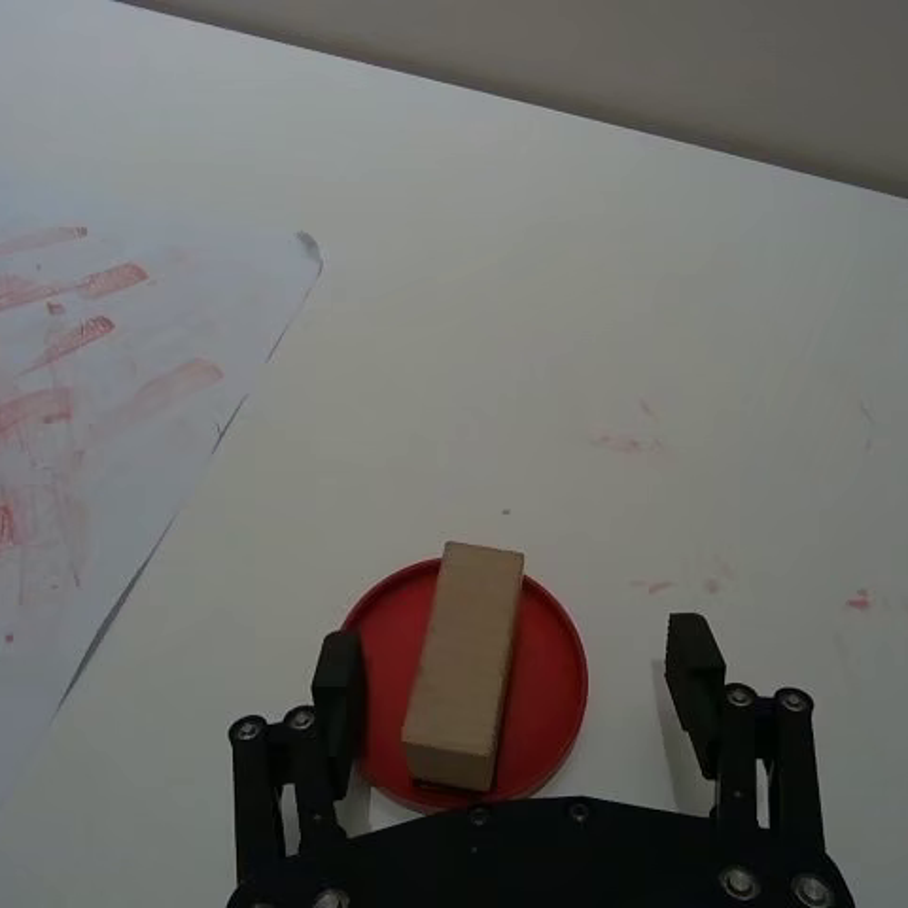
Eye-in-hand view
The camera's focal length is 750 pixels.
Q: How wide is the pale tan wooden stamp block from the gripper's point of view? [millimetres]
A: 19 mm
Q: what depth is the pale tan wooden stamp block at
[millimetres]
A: 162 mm
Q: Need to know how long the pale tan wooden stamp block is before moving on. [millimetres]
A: 54 mm
